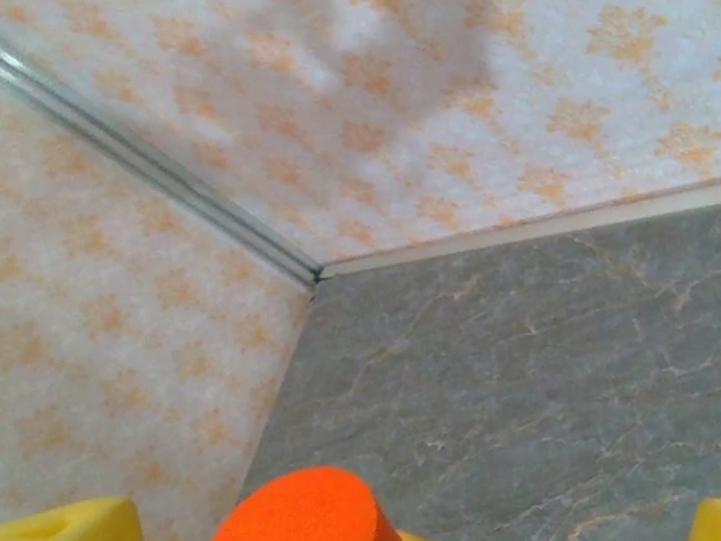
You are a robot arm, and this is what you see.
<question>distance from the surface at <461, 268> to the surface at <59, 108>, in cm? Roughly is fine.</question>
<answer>approx. 49 cm</answer>
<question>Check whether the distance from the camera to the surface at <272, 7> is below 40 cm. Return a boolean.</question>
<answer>false</answer>
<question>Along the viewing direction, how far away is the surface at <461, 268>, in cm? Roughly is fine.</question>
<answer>approx. 70 cm</answer>
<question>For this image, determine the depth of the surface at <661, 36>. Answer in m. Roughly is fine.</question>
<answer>approx. 0.44 m</answer>
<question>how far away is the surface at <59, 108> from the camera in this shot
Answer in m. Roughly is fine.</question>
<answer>approx. 0.76 m</answer>
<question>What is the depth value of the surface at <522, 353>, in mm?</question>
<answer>approx. 574 mm</answer>
